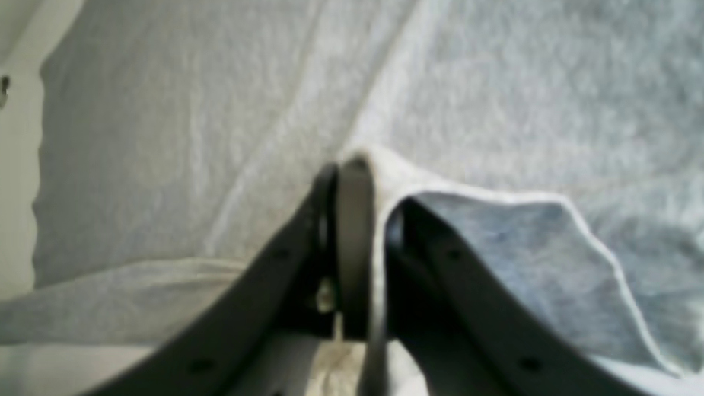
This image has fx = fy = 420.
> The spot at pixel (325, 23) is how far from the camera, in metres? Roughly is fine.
The spot at pixel (325, 23) sits 0.28 metres from the camera.
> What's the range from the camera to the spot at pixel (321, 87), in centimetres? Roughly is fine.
The spot at pixel (321, 87) appears at a camera distance of 28 centimetres.
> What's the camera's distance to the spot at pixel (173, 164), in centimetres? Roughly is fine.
In camera coordinates, the spot at pixel (173, 164) has a depth of 38 centimetres.
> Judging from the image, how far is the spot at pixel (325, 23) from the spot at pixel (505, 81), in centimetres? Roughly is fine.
The straight-line distance between the spot at pixel (325, 23) and the spot at pixel (505, 81) is 14 centimetres.
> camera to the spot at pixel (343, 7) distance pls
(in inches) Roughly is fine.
The spot at pixel (343, 7) appears at a camera distance of 11 inches.
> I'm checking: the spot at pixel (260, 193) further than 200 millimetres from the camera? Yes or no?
yes
